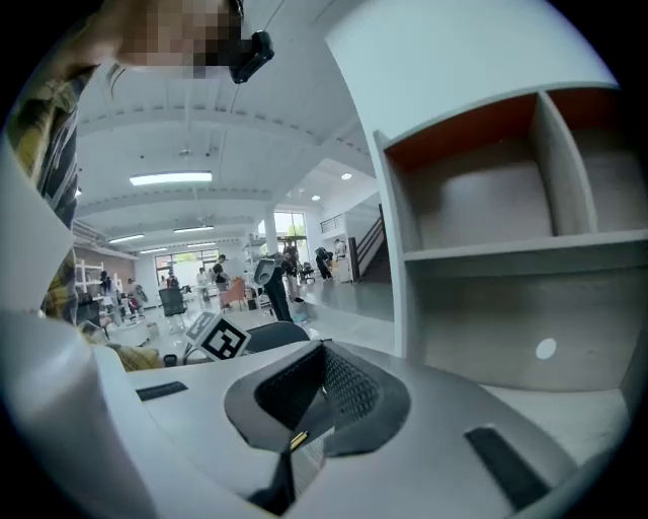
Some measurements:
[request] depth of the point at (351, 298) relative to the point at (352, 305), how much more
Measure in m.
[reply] 0.37
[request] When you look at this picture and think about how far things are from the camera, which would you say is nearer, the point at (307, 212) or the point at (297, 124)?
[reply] point at (297, 124)
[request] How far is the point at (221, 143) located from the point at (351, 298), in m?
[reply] 3.24
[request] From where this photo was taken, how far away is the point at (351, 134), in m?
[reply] 1.86
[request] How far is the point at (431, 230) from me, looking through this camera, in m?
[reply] 0.31
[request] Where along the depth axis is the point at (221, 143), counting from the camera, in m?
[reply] 1.53
